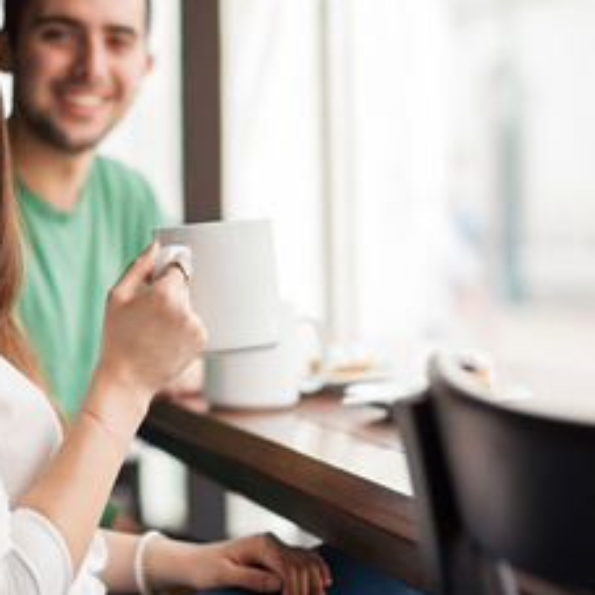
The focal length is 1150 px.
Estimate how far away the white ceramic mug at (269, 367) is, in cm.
133.8
